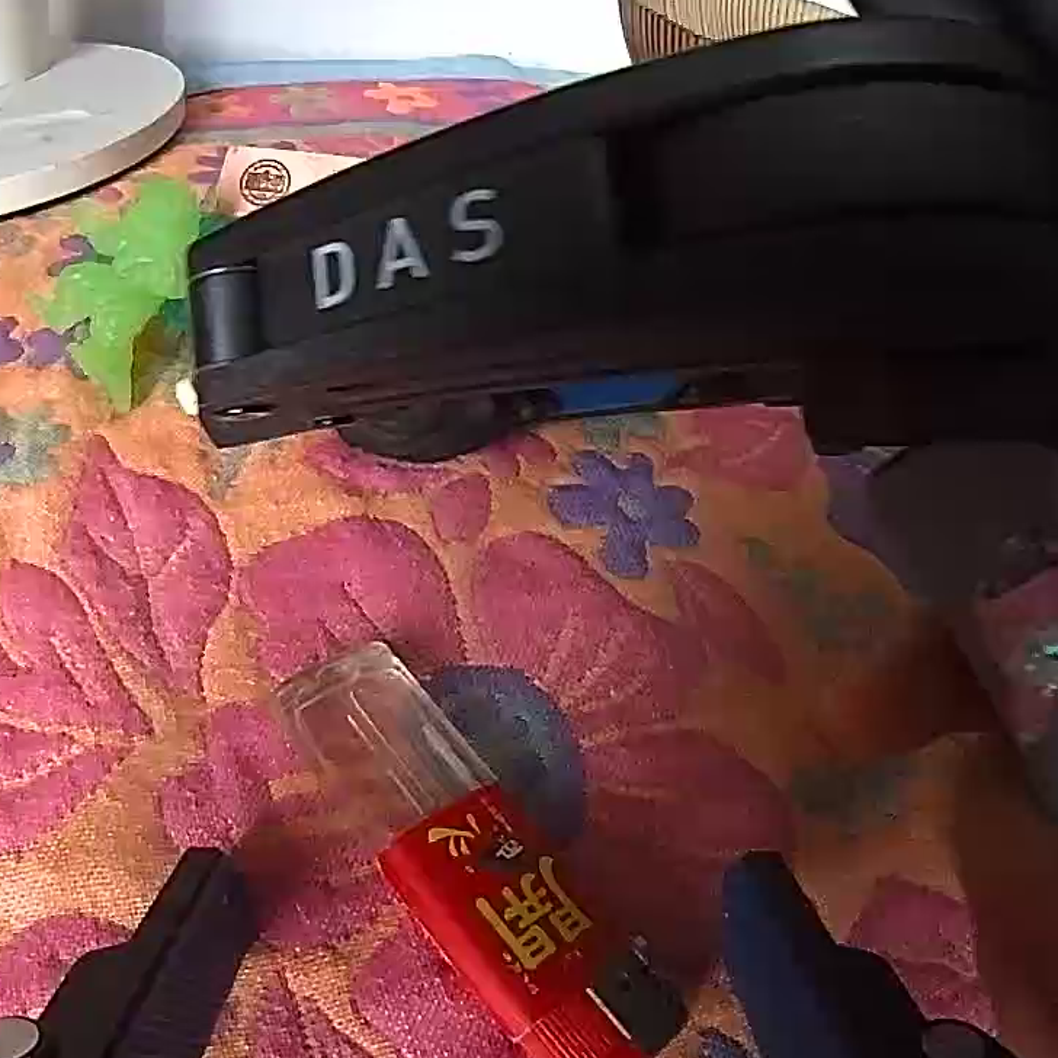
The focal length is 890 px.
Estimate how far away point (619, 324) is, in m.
0.062
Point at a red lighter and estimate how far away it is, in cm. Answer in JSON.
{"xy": [574, 991], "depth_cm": 11.1}
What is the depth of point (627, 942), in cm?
11.8
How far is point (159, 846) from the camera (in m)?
0.122
